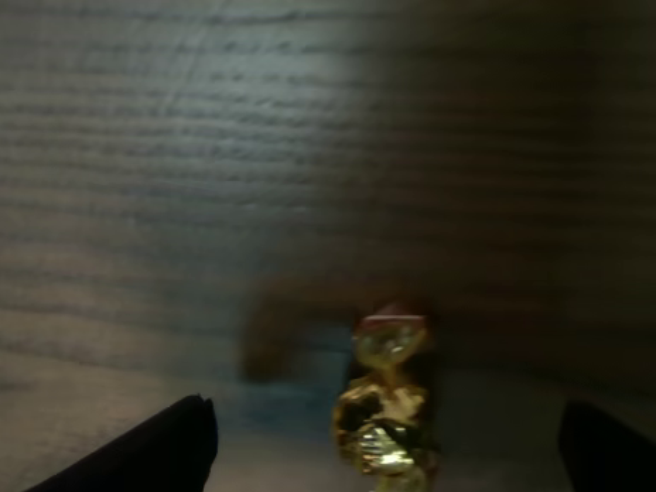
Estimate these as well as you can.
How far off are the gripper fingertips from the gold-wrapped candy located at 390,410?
Close to 0.004 meters.

